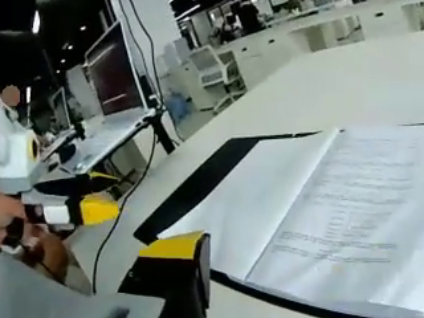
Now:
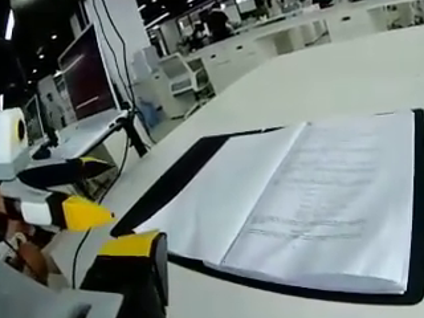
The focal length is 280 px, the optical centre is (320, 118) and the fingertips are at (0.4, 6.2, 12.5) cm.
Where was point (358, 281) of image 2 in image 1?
[385, 309]
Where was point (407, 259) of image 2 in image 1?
out of view
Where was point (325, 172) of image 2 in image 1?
[356, 188]
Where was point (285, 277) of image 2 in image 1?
[311, 299]
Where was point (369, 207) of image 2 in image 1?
[400, 230]
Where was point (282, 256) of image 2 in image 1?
[309, 277]
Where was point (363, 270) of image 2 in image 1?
[391, 299]
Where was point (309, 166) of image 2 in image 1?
[340, 180]
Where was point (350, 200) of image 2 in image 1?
[381, 221]
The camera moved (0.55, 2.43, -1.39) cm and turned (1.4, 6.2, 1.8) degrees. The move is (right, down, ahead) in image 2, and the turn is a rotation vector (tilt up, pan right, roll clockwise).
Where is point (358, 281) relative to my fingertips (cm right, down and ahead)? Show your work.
Same point in image 1: (385, 309)
Lens distortion: too large to triangulate
Depth by eye ≈ 19.4 cm
Right of the camera ≈ 3.0 cm
Down from the camera ≈ 12.9 cm
Offset = (right, down, depth) − fingertips = (3.0, 12.9, 19.4) − (0.4, 6.2, 12.5) = (2.6, 6.7, 6.9) cm
Between the fingers? no
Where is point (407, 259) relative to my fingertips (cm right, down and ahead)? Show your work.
Same point in image 1: out of view, so can't triangulate
Depth by eye ≈ 20.5 cm
Right of the camera ≈ 7.3 cm
Down from the camera ≈ 11.7 cm
Offset = (right, down, depth) − fingertips = (7.3, 11.7, 20.5) − (0.4, 6.2, 12.5) = (6.9, 5.5, 8.0) cm
Between the fingers? no
